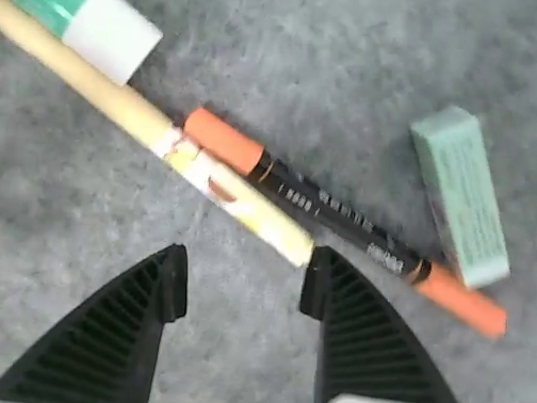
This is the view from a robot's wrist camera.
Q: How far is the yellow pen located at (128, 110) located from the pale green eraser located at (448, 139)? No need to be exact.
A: 4in
